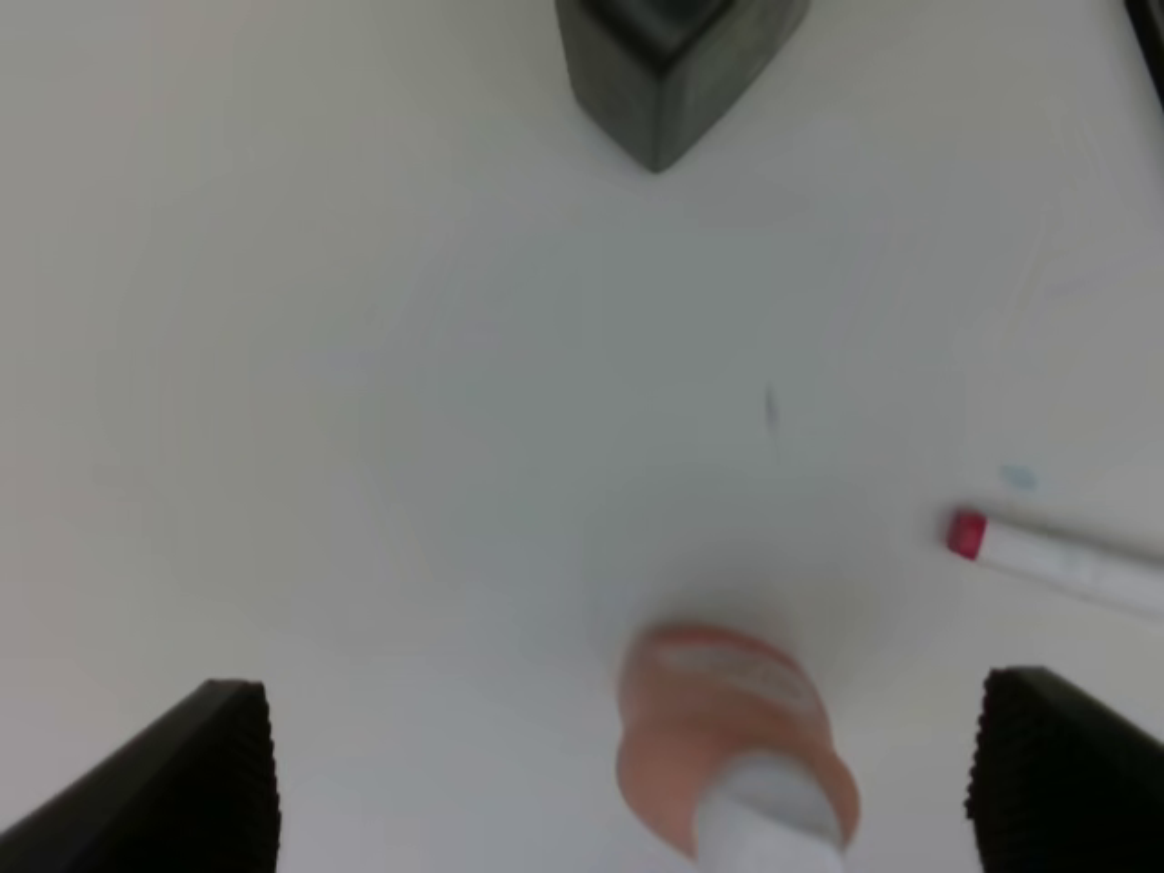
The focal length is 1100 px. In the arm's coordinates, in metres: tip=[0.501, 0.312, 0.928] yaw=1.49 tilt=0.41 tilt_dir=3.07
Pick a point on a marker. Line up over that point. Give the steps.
Marker: at (1097, 573)
Spot straight below the gripper: (606, 552)
Gap right in the picture ≈ 0.131 m
Gap up in the picture ≈ -0.005 m
Picture right, in the arm's axes = (cos(yaw), sin(yaw)) = (cos(1.49), sin(1.49)) = (0.081, 0.997)
Picture up, in the arm's axes = (-sin(yaw), cos(yaw)) = (-0.997, 0.081)
Move = gap right * picture right + gap up * picture up = 0.131 * (0.081, 0.997) + (-0.005) * (-0.997, 0.081) = (0.016, 0.130) m
New position = tip + move = (0.501, 0.312) + (0.016, 0.130) = (0.517, 0.442) m
Distance to move = sqrt(0.016^2 + 0.130^2) = 0.131 m
Lined up before moving (within 0.02 m)? 0.131 >= 0.02, so no
